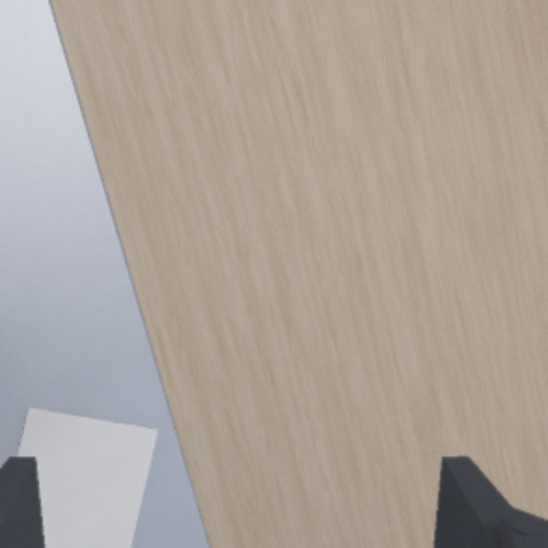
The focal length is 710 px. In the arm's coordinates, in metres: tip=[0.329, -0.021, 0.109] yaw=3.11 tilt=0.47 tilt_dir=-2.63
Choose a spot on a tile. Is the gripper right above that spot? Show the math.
Tile: at (88, 479)
Where the gripper would land: (68, 378)
Offset right in the picture: about 0.007 m
Offset up in the picture: about -0.047 m
Picture right, in the arm's axes = (cos(yaw), sin(yaw)) = (cos(3.11), sin(3.11)) = (-1.000, 0.032)
Picture up, in the arm's axes = (-sin(yaw), cos(yaw)) = (-0.032, -1.000)
Move = offset right * picture right + offset up * picture up = 0.007 * (-1.000, 0.032) + (-0.047) * (-0.032, -1.000) = (-0.005, 0.047) m
New position = tip + move = (0.329, -0.021) + (-0.005, 0.047) = (0.324, 0.026) m
Length of the move = sqrt((-0.005)^2 + 0.047^2) = 0.047 m
Lined up (within 0.02 m)? 0.047 >= 0.02, so no
